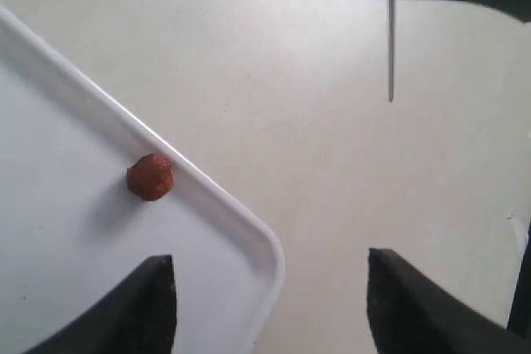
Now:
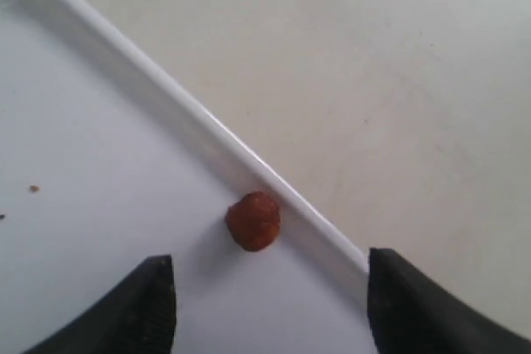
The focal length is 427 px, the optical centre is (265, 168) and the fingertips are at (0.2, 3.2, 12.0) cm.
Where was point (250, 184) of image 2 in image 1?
[143, 149]
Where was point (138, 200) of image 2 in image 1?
[40, 167]
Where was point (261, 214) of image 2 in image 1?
[160, 167]
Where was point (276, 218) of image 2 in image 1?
[170, 173]
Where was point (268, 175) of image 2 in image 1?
[158, 143]
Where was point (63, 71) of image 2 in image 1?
out of view
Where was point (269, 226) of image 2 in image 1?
[166, 179]
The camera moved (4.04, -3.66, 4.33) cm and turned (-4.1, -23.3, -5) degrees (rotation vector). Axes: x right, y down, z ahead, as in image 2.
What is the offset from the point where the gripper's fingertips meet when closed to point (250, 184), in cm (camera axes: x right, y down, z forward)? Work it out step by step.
Same point in image 1: (143, 149)
Lens distortion: small
With the camera's turn undone = (143, 149) rotated by (4.1, 23.3, 5) degrees = (323, 116)
Parallax in x = 323 - 250 = 73 px
Pixels from centre = 323 - 265 = 58 px
Depth = (focal length * move right - pixels from centre * move ahead) / parallax = (427 * 4.04 - 58 * 4.33) / 73 = (1725.08 - 251.14) / 73 = 1473.94 / 73 = 20.2 cm
Right of the camera = (x - centre x) * depth / focal length = (250 - 265) * 20.2 / 427 = -0.7 cm
Down from the camera = (y - centre y) * depth / focal length = (184 - 168) * 20.2 / 427 = 0.8 cm
From the fingertips = (right, down, depth) - fingertips = (-0.7, 0.8, 20.2) - (0.2, 3.2, 12.0) = (-0.9, -2.4, 8.2) cm
Is that point where the fingertips would close? no
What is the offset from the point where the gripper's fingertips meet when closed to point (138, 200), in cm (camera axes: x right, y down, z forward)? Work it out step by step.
Same point in image 1: (40, 167)
Lens distortion: small
With the camera's turn undone = (40, 167) rotated by (4.1, 23.3, 5) degrees = (233, 127)
Parallax in x = 233 - 138 = 95 px
Pixels from centre = 233 - 265 = -32 px
Depth = (focal length * move right - pixels from centre * move ahead) / parallax = (427 * 4.04 - (-32) * 4.33) / 95 = (1725.08 - (-138.56)) / 95 = 1863.64 / 95 = 19.6 cm
Right of the camera = (x - centre x) * depth / focal length = (138 - 265) * 19.6 / 427 = -5.8 cm
Down from the camera = (y - centre y) * depth / focal length = (200 - 168) * 19.6 / 427 = 1.5 cm
From the fingertips = (right, down, depth) - fingertips = (-5.8, 1.5, 19.6) - (0.2, 3.2, 12.0) = (-6.0, -1.7, 7.6) cm
Is that point where the fingertips would close? no
